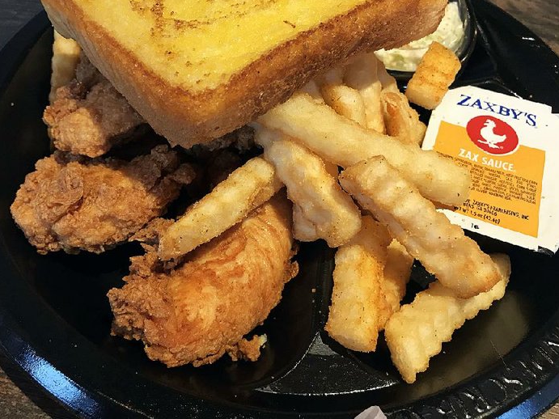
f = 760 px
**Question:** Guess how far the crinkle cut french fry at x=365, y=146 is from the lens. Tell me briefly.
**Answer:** The crinkle cut french fry at x=365, y=146 sits about 25.0 cm away.

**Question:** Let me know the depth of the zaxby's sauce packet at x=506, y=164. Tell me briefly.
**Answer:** 31.5 cm.

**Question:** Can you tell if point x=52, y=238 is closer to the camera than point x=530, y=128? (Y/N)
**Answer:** Y.

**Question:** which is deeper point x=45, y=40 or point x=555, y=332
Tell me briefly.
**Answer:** Point x=45, y=40.

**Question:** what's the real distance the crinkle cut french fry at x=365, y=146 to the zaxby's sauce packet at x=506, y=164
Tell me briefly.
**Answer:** I get 9.3 cm.

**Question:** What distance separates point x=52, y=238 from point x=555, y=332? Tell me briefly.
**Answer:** Roughly 18.0 cm in a straight line.

